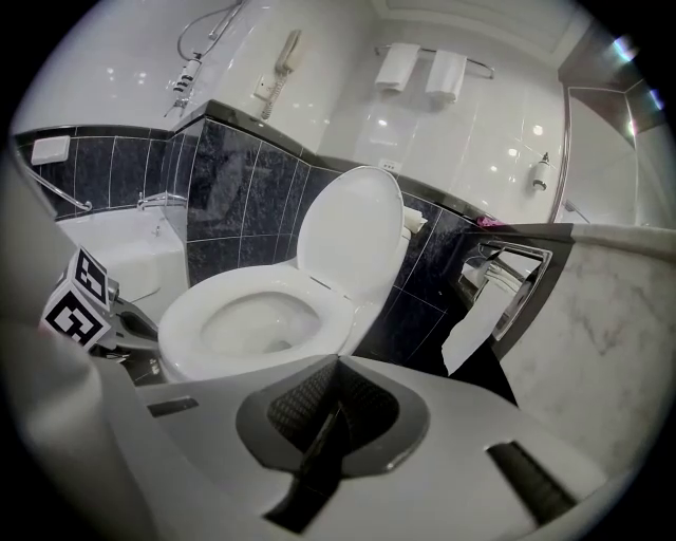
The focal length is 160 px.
What is the depth value of pixel column 426, row 248? 64.1 cm.
What is the depth value of pixel column 402, row 257? 60.5 cm.
What is the depth value of pixel column 343, row 266? 54.2 cm.
What is the depth value of pixel column 202, row 257? 50.3 cm.
What is the depth value of pixel column 276, row 290? 47.5 cm.
What is the depth value of pixel column 286, row 276? 51.3 cm.
What distance is pixel column 308, row 252 from the camera at? 57.8 cm.
Distance, pixel column 426, row 248 to pixel column 402, row 257? 13.9 cm.
